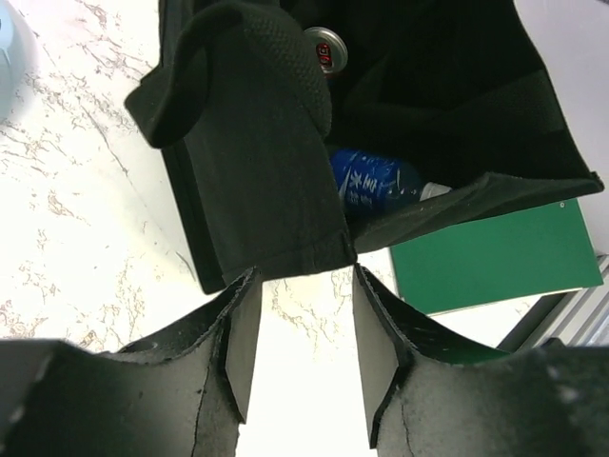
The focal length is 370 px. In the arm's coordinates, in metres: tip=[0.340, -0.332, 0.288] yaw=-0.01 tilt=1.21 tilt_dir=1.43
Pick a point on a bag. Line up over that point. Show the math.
Bag: at (442, 89)
Going straight down, the gripper lands at: (222, 322)
Gap right in the picture ≈ 0.128 m
Gap up in the picture ≈ 0.160 m
Picture right, in the arm's axes = (cos(yaw), sin(yaw)) = (cos(-0.01), sin(-0.01)) = (1.000, -0.010)
Picture up, in the arm's axes = (-sin(yaw), cos(yaw)) = (0.010, 1.000)
Move = gap right × picture right + gap up × picture up = 0.128 × (1.000, -0.010) + 0.160 × (0.010, 1.000) = (0.130, 0.159) m
Target = tip + move = (0.340, -0.332) + (0.130, 0.159) = (0.470, -0.173) m
Distance to move = √(0.130² + 0.159²) = 0.205 m
Already lined up (within 0.02 m)? 0.205 ≥ 0.02, so no
